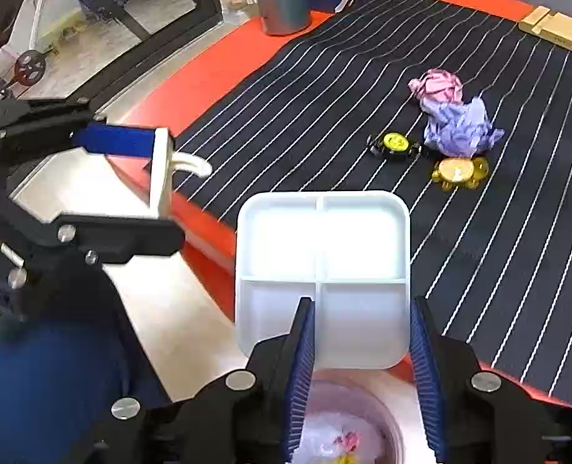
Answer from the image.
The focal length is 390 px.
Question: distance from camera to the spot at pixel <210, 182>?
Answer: 32.2 centimetres.

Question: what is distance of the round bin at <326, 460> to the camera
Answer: 55.2 centimetres.

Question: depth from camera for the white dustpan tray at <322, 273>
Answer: 12.5 centimetres.

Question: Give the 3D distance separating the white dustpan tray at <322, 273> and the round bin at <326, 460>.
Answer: 56.2 centimetres.

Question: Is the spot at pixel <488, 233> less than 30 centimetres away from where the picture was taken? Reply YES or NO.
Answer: YES.

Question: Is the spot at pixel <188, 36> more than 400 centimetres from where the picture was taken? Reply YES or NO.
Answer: NO.

